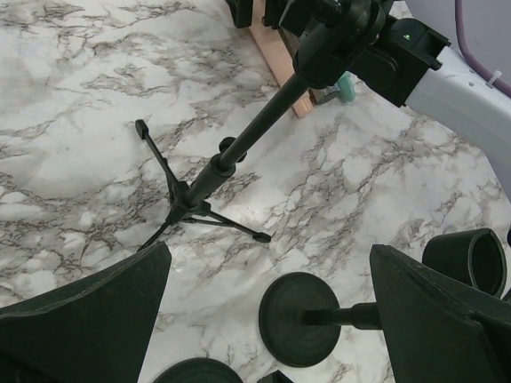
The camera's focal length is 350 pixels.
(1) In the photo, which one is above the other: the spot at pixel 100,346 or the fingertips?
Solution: The fingertips.
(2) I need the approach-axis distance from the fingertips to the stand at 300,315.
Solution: Around 8.6 centimetres.
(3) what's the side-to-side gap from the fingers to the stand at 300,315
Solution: Right 2.3 centimetres.
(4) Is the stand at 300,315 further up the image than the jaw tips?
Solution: No.
